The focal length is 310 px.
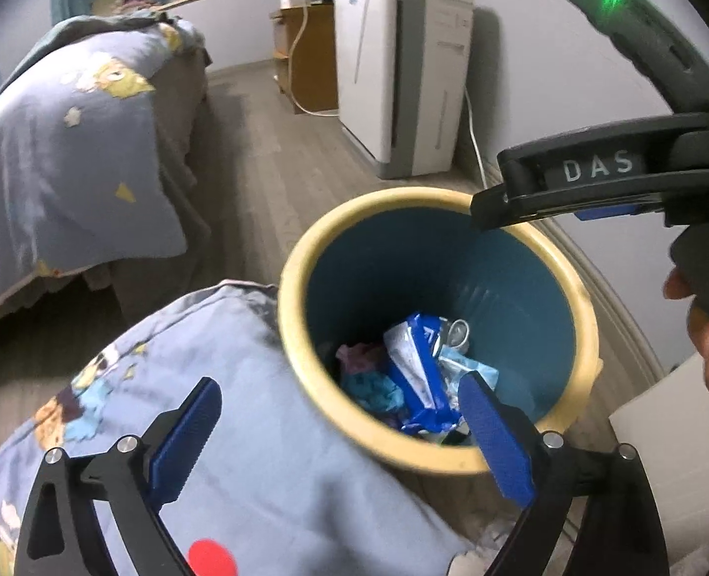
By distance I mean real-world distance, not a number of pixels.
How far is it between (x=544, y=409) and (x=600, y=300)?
19.26 inches

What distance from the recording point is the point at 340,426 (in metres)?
0.155

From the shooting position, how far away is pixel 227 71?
2.112m

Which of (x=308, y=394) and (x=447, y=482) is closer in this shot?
(x=308, y=394)

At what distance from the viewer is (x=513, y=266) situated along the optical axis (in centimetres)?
29.2

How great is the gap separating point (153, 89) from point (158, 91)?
0.378 m

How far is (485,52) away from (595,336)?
75.6 cm

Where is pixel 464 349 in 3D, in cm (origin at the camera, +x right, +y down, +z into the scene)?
(14.3, 7.9, 37.3)

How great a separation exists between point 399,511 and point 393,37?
76.4 cm

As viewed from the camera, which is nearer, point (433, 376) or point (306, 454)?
point (306, 454)

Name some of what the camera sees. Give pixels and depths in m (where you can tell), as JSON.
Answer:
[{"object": "white air purifier", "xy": [400, 76], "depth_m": 0.570}, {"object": "blue-white wrapper", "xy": [415, 363], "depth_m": 0.335}, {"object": "cartoon-print cushion", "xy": [242, 462], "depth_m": 0.160}, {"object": "crumpled blue paper", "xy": [370, 388], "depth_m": 0.341}, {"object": "white box", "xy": [663, 443]}]

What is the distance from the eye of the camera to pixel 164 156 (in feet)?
1.616

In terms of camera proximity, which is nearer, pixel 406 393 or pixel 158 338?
pixel 158 338

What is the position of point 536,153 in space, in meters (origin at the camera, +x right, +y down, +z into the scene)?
(0.055, -0.041, 0.074)

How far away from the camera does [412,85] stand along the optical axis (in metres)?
0.594

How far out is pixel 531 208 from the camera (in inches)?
3.39

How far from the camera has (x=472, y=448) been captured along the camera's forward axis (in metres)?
0.145

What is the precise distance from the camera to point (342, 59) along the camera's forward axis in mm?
740
